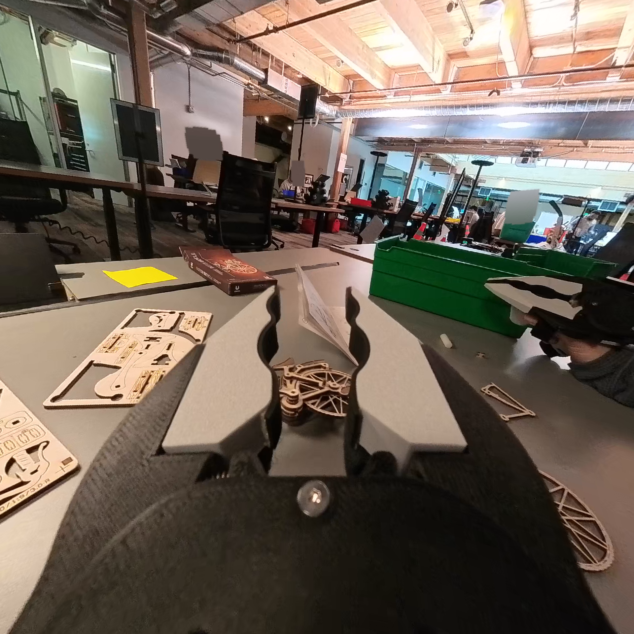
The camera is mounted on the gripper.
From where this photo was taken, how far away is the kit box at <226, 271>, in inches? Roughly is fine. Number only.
18
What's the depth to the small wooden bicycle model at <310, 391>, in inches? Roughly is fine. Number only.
9
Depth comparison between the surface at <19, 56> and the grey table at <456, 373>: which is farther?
surface at <19, 56>
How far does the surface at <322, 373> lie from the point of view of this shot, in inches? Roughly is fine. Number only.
10
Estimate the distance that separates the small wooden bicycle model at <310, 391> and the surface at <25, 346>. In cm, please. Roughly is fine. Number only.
26
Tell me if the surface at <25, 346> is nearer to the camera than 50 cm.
yep
